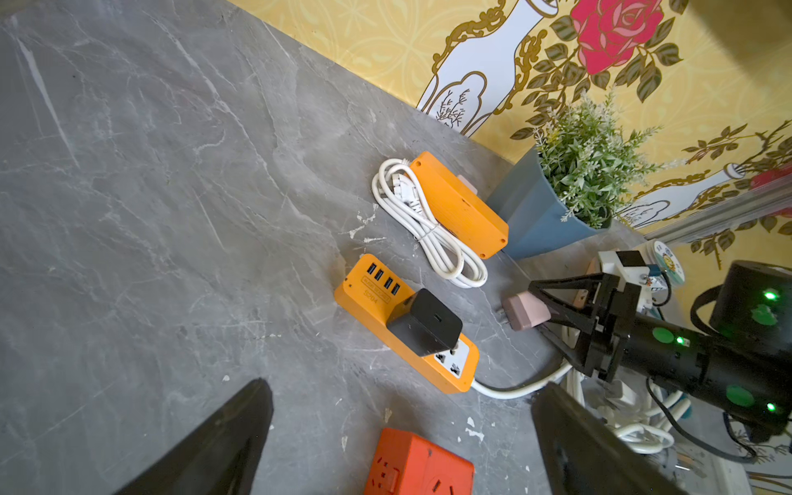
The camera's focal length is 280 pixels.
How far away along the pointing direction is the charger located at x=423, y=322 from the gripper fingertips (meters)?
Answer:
0.107 m
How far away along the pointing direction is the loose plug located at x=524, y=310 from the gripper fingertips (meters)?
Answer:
0.166 m
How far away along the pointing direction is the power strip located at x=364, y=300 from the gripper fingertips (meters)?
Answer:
0.145 m
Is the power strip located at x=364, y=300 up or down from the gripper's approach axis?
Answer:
down
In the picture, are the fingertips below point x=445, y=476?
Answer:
no
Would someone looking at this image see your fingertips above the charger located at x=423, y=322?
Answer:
no
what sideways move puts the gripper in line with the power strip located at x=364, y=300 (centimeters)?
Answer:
3.2 cm left
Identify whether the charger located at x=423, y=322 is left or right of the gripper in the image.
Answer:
right
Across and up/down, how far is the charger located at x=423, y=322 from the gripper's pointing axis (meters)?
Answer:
0.020 m right, then 0.067 m down
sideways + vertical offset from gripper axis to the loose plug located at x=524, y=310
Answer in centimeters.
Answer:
13.3 cm right, then 10.5 cm down
